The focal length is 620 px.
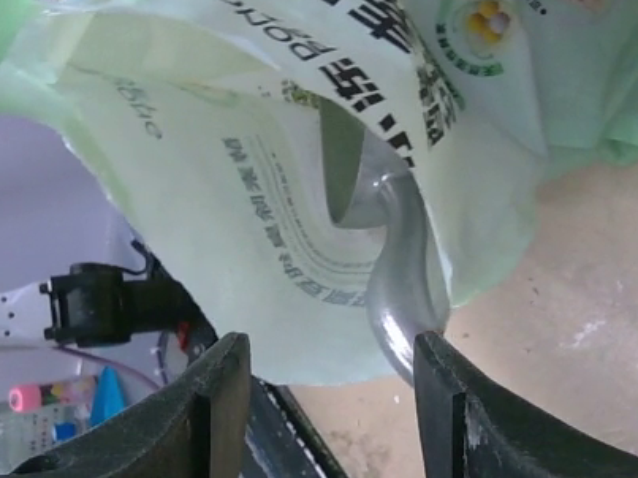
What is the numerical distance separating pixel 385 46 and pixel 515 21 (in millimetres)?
86

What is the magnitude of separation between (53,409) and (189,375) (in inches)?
40.48

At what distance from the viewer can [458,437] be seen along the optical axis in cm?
9.3

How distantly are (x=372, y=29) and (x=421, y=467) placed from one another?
330 millimetres

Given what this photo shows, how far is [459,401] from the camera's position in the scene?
0.097 metres

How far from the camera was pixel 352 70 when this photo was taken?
157 millimetres

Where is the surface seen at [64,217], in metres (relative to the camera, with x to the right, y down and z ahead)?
(-0.378, -0.031, 0.934)

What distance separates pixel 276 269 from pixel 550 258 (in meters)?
0.177

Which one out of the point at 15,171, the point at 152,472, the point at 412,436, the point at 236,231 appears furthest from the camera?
the point at 15,171

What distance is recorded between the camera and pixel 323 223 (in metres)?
0.250

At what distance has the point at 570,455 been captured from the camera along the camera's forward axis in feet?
0.239

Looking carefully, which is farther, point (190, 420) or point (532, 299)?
point (532, 299)

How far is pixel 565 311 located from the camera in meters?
0.325

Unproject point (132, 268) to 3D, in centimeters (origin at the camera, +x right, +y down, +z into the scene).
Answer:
(-27.4, 4.4, 91.9)

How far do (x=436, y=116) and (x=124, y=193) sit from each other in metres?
0.098

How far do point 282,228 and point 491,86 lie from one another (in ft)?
0.319

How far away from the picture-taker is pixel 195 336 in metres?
0.710

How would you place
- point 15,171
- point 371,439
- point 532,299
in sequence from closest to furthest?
point 532,299
point 371,439
point 15,171

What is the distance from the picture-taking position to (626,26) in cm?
25.4

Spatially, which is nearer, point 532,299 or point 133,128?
point 133,128

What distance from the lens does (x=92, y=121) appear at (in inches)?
7.79

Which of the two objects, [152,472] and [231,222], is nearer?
[152,472]

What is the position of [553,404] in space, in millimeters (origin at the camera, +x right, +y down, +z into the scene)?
(128, 90, 331)
